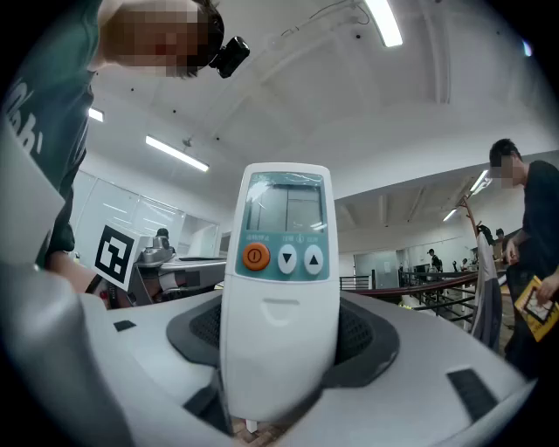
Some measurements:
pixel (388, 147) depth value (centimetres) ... 146.2
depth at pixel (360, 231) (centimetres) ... 621.2
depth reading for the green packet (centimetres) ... No green packet visible.
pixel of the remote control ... (280, 287)
